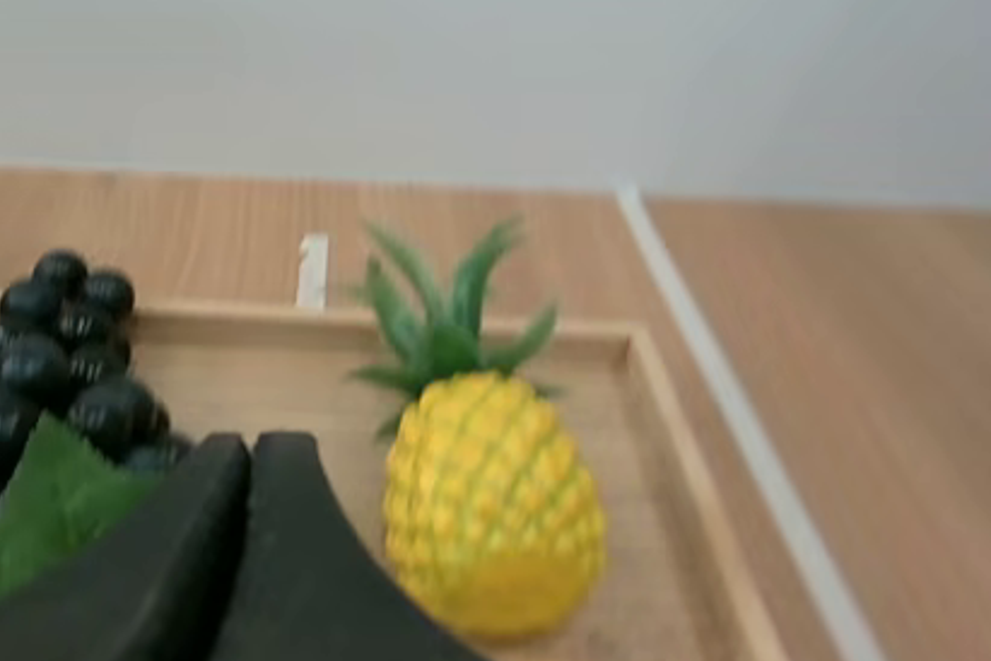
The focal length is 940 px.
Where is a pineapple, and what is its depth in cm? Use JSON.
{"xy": [493, 517], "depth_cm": 22.6}
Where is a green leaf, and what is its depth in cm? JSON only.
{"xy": [63, 498], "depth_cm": 22.4}
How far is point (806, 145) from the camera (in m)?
0.488
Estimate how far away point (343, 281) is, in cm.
41.7
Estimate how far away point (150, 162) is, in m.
0.495
